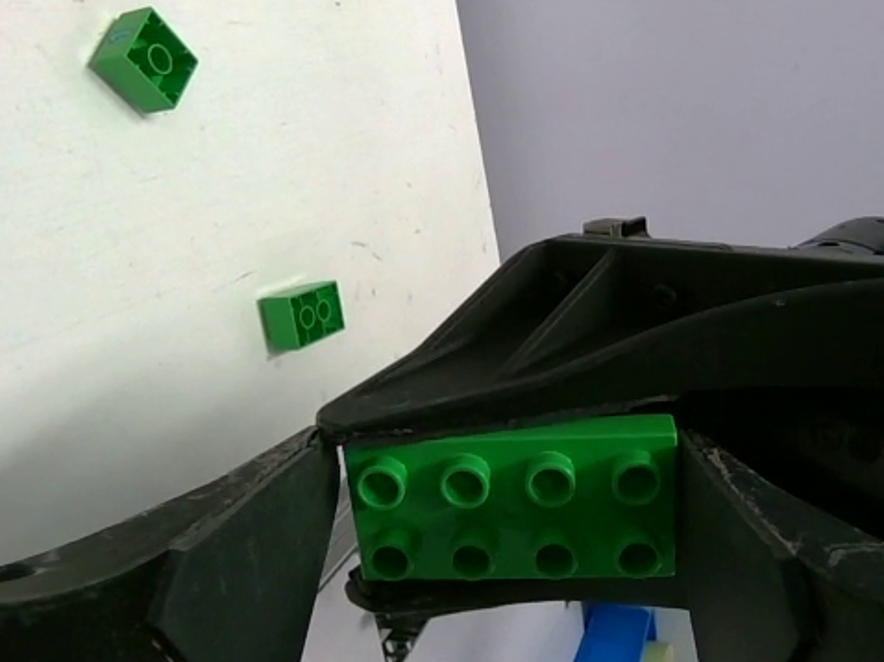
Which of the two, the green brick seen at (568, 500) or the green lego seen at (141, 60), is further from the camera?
The green lego is the farther one.
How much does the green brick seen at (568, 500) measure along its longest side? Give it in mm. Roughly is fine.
Best guess, 61 millimetres.
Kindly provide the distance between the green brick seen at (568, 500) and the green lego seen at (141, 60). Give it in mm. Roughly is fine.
Roughly 308 millimetres.
